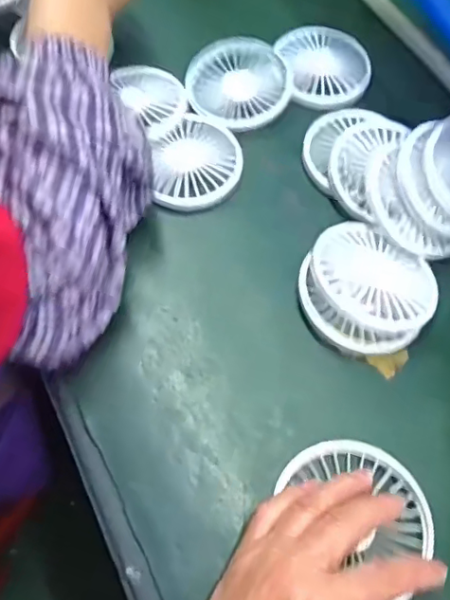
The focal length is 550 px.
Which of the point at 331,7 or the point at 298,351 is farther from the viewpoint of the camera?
the point at 331,7

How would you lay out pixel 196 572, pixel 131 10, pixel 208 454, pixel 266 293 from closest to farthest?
pixel 196 572
pixel 208 454
pixel 266 293
pixel 131 10

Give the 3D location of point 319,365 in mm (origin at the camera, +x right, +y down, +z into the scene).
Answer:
(64, 44, 376)

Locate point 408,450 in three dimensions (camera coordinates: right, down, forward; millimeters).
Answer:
(117, 95, 357)

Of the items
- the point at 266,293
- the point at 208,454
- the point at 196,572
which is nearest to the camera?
the point at 196,572

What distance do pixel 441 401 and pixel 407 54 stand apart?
0.314 metres

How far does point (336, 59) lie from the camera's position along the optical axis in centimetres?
47.5

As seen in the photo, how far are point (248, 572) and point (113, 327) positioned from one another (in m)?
0.174

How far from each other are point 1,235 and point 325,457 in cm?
23.0

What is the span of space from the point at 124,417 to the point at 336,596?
6.26 inches

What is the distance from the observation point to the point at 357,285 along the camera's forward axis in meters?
0.370

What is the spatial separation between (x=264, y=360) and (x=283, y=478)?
7.7 cm

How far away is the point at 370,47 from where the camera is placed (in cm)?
50.7

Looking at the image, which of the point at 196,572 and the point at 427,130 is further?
the point at 427,130

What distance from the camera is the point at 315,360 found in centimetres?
37.7

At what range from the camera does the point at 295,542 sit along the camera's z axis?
11.50 inches

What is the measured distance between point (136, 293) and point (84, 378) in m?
0.070

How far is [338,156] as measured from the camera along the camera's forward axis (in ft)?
1.388

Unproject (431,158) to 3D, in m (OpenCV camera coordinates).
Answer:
(0.148, -0.102, 0.397)

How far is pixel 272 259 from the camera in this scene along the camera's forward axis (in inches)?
15.89

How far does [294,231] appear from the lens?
41.3 cm

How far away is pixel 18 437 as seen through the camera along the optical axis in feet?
1.603
